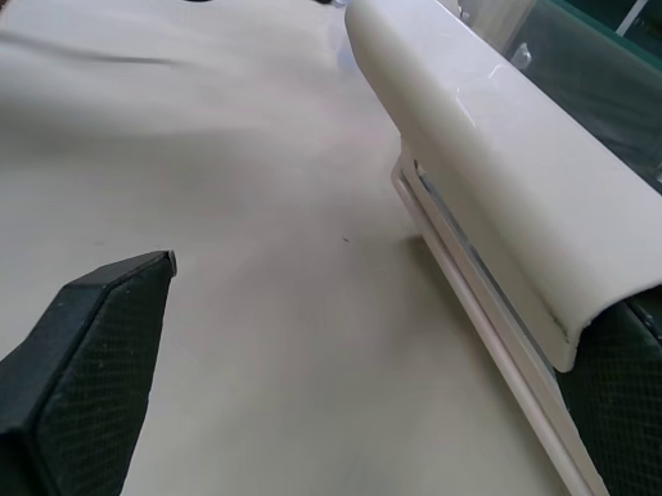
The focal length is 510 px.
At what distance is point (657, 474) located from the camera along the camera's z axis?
0.209ft

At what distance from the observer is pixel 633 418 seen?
0.068 meters

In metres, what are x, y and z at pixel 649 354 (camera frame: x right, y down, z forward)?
(0.041, 0.013, 0.064)

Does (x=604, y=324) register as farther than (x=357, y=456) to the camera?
No

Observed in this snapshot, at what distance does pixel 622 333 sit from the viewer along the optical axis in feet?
0.224

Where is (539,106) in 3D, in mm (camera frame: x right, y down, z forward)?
(36, -25, 87)

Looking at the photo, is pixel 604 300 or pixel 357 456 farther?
pixel 357 456

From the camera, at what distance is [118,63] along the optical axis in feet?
1.171

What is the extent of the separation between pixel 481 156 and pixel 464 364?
0.575ft

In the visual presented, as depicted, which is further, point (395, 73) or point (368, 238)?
point (368, 238)

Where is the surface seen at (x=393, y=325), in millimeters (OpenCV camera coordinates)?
(31, 38, 250)

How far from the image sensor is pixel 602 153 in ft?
0.256

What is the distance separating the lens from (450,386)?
22.9 centimetres

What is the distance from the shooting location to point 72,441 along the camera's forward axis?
0.205ft

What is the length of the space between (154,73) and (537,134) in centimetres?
33.7

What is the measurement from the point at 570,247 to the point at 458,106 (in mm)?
35

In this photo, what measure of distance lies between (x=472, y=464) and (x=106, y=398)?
6.67 inches

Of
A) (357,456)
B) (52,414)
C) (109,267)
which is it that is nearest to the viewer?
(52,414)

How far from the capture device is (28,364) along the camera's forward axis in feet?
0.203

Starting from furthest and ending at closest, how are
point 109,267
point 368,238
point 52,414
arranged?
point 368,238
point 109,267
point 52,414

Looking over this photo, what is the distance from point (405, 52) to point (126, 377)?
0.265 feet

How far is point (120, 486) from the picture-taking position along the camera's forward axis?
0.075 meters

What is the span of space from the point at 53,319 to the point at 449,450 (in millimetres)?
174
